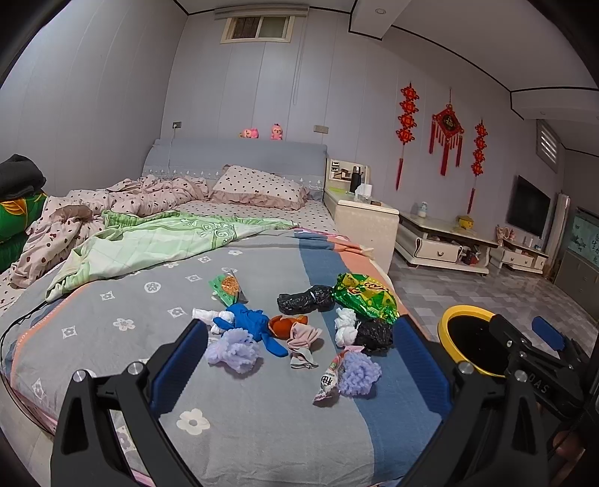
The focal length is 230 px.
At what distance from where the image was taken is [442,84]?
191.6cm

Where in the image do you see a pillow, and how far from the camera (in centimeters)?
(258, 187), 179.3 centimeters

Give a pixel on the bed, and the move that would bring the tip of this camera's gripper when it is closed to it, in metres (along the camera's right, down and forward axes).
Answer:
(262,431), offset (-0.044, 0.179, 0.087)

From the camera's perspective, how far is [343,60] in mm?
1907

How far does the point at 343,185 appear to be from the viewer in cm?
222.2

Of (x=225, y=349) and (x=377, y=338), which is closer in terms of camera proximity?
(x=225, y=349)

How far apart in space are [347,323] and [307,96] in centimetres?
254.3

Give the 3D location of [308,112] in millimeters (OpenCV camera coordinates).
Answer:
(102, -1573, 2181)

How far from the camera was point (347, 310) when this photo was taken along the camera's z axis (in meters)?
0.421

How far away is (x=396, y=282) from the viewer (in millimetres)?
1814

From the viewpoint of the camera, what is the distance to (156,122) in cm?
202.2

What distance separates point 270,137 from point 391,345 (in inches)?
96.27

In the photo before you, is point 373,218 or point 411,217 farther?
point 411,217

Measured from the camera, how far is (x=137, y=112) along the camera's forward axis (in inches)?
63.05

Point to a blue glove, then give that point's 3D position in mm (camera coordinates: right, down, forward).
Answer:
[249,322], at (-92, 124, 405)

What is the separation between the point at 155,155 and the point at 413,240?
9.666 ft

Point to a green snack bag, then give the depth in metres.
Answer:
(365, 296), 0.483 metres

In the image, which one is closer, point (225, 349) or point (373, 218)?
point (225, 349)

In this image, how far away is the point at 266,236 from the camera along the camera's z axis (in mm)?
936

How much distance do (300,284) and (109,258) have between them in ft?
1.852

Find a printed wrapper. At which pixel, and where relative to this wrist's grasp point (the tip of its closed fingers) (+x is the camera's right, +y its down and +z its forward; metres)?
[330, 378], offset (0.043, 0.138, 0.157)

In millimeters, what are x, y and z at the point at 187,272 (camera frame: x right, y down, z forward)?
(-314, 49, 590)
